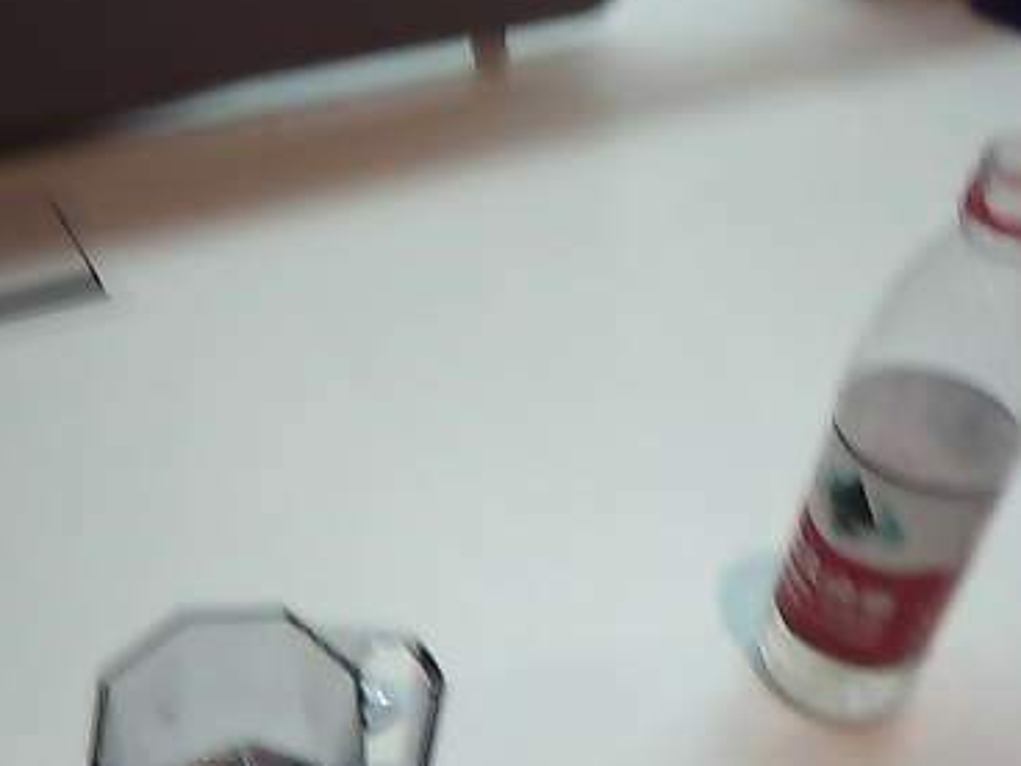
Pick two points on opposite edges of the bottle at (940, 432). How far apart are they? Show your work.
Actual size ≈ 6.0 cm
Edge pixels: (841, 387), (1013, 465)
Apparent size = √((1013 - 841)² + (465 - 387)²) = 189 px
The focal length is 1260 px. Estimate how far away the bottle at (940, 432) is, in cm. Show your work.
Depth = focal length · actual size / apparent size = 1260 · 6.0 / 189 = 40.0 cm
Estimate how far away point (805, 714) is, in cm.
50.7
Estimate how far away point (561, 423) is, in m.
0.620
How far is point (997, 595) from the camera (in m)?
0.559
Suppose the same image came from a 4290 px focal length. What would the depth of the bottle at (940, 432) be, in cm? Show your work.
Depth = focal length · actual size / apparent size = 4290 · 6.0 / 189 = 136.2 cm
